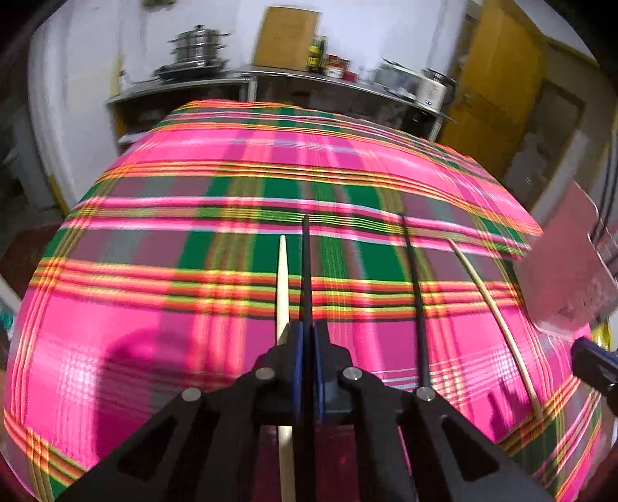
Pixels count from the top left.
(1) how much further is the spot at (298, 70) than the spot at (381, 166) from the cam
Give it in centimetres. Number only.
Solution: 75.3
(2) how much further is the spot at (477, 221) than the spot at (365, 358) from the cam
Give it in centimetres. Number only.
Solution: 12.3
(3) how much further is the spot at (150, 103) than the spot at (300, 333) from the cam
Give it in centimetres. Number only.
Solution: 70.5
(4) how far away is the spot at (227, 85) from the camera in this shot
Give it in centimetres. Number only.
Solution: 79.3
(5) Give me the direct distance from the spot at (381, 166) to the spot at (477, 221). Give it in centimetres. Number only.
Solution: 14.5
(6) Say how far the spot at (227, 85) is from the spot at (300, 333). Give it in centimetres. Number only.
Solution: 113.5
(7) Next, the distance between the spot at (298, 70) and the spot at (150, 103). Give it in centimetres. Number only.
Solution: 83.6
